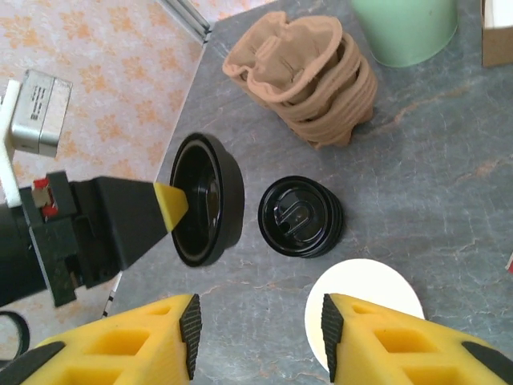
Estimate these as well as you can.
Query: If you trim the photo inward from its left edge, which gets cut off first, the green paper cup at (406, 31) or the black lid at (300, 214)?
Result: the black lid
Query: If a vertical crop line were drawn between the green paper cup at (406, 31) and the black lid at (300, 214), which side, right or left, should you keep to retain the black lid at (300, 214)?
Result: left
